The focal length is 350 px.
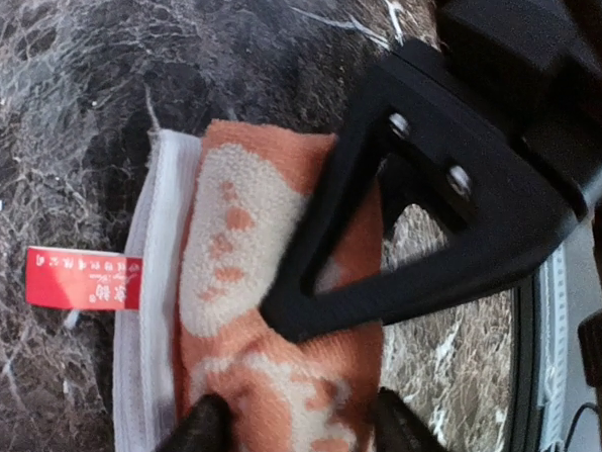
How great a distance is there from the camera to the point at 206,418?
0.223 ft

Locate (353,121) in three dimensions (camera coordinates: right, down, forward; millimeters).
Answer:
(14, -28, 90)

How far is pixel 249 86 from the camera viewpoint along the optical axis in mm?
142

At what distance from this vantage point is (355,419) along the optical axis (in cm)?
8.3

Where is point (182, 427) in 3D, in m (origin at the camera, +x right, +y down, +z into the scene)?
(-0.026, 0.044, 0.064)

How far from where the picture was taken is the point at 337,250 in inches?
3.77

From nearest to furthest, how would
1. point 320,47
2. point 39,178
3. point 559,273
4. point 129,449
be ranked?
point 129,449 → point 39,178 → point 320,47 → point 559,273

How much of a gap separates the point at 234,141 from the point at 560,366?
34.3 centimetres

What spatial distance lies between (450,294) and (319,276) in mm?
35

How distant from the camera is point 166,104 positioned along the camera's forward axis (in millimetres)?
122

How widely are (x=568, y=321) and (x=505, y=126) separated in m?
0.318

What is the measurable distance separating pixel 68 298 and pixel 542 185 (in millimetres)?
118

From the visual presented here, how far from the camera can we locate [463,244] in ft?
0.225

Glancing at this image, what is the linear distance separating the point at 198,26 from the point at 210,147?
8.5 centimetres

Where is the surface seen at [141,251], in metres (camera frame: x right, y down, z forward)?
(-0.048, 0.008, 0.098)

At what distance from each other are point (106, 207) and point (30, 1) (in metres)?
0.105

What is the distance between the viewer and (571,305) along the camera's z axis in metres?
0.275

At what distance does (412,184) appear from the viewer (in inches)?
4.35

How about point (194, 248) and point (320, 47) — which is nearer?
point (194, 248)

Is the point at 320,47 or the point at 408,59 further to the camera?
the point at 320,47

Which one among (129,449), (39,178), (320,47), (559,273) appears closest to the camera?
(129,449)

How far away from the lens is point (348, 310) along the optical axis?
8.0 cm

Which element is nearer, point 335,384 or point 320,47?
point 335,384
